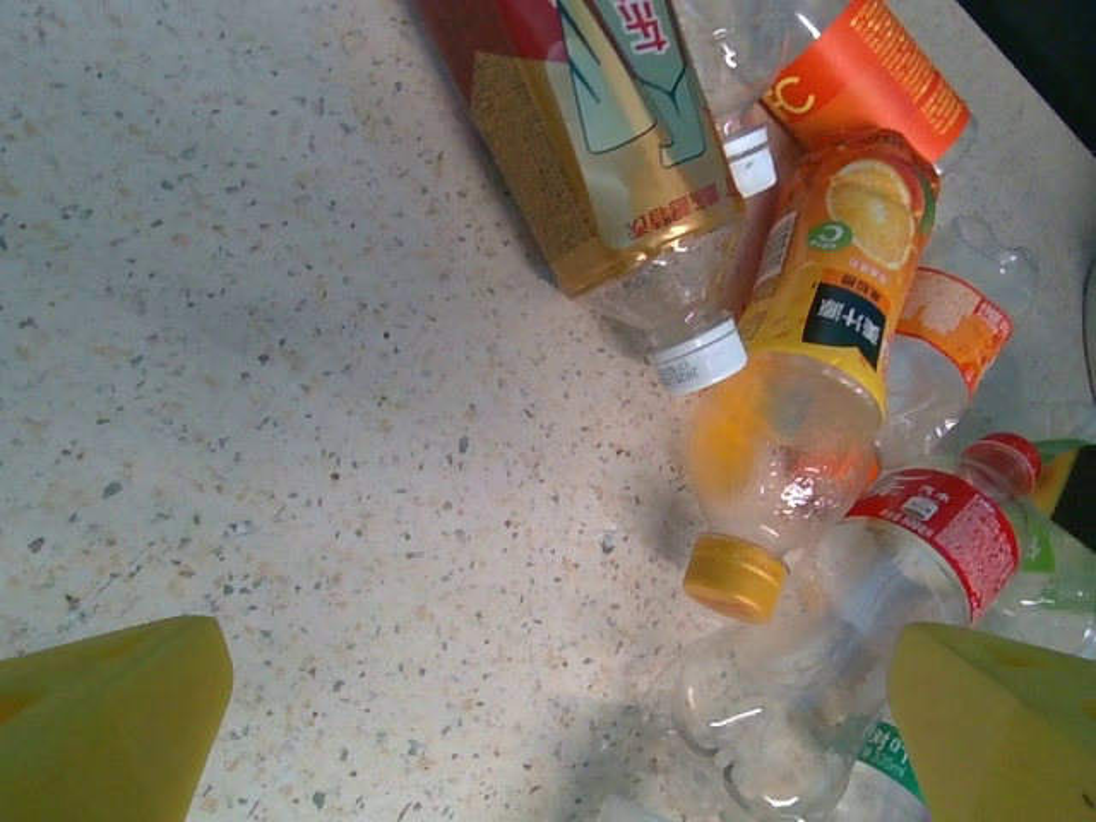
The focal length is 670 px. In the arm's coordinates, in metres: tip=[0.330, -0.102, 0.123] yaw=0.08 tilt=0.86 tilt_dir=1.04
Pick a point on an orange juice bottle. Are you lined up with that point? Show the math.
Orange juice bottle: at (781, 437)
Spot straight below the gripper: (339, 598)
Error right in the picture: about 0.124 m
Error up in the picture: about 0.049 m
Picture right, in the arm's axes = (cos(yaw), sin(yaw)) = (cos(0.08), sin(0.08)) = (0.997, 0.080)
Picture up, in the arm's axes = (-sin(yaw), cos(yaw)) = (-0.080, 0.997)
Move = error right * picture right + error up * picture up = 0.124 * (0.997, 0.080) + 0.049 * (-0.080, 0.997) = (0.120, 0.059) m
Target = tip + move = (0.330, -0.102) + (0.120, 0.059) = (0.450, -0.043) m
Distance to move = sqrt(0.120^2 + 0.059^2) = 0.134 m
Lined up (within 0.02 m)? 0.134 >= 0.02, so no
